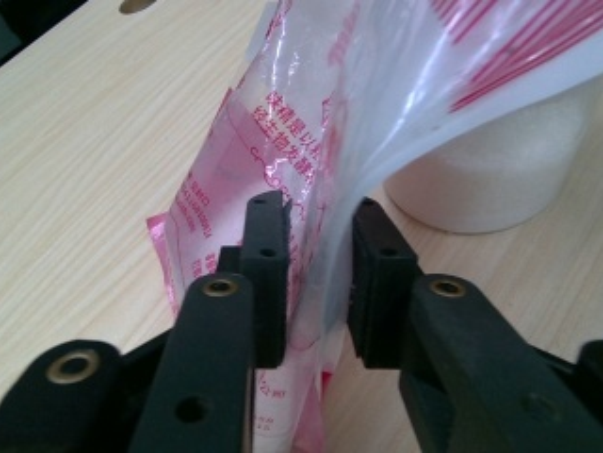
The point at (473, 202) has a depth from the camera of 165 millimetres.
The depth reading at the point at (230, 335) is 62 millimetres.
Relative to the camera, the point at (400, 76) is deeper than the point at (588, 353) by 23 millimetres.
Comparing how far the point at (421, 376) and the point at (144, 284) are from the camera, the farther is the point at (144, 284).
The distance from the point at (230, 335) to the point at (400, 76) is 60 millimetres.
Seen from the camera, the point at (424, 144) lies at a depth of 84 millimetres.
